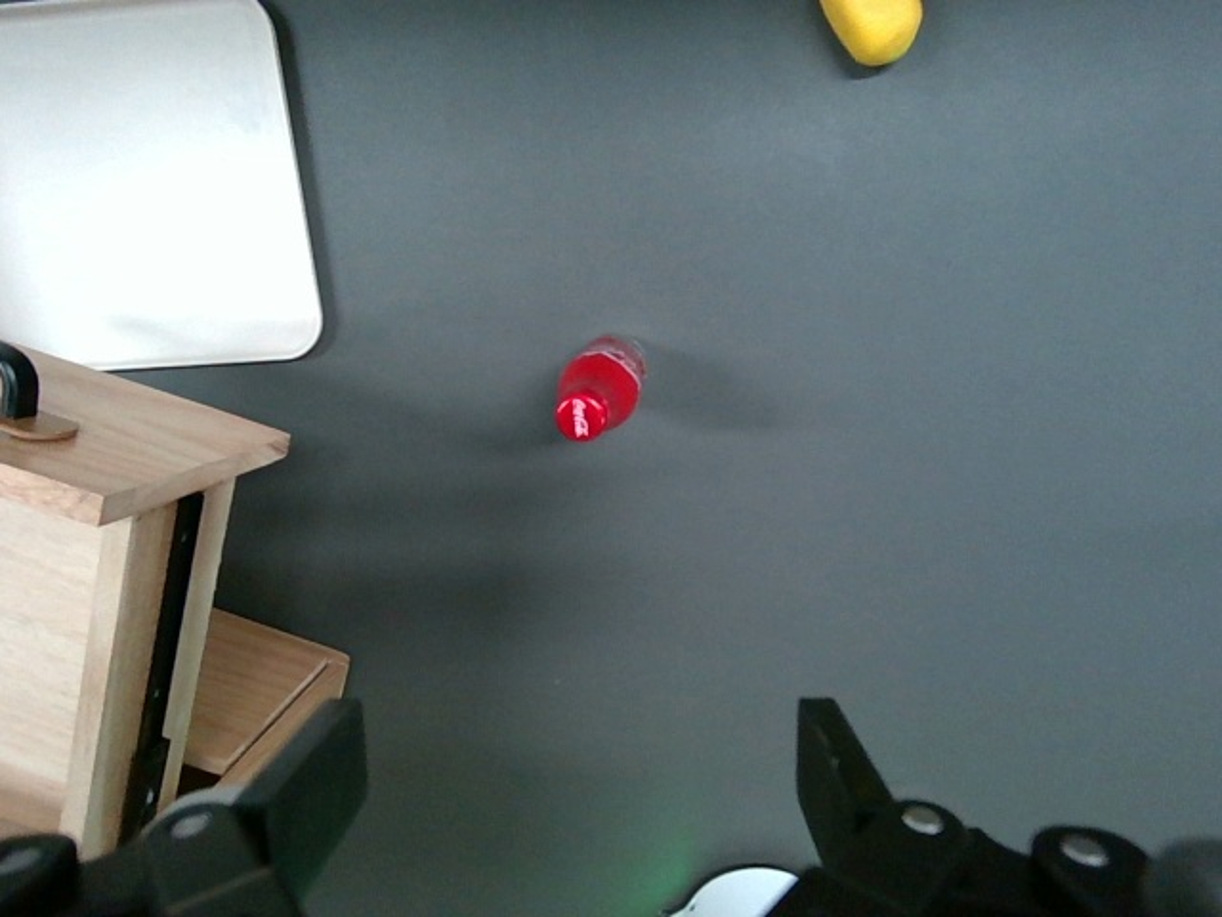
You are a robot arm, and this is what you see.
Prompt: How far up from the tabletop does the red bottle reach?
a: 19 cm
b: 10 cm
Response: a

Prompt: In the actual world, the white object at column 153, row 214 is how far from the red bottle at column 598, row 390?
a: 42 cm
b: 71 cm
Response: a

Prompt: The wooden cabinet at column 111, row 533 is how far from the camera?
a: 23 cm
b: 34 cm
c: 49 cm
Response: b

